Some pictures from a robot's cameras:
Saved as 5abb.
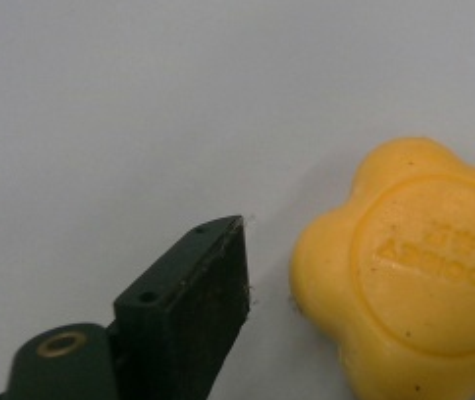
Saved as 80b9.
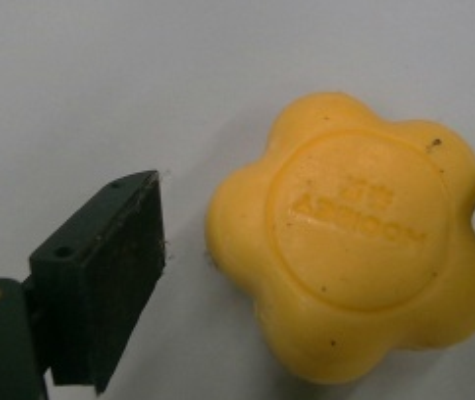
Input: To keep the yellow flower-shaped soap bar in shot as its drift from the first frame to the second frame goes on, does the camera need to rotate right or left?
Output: left
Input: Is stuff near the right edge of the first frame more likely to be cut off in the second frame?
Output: no
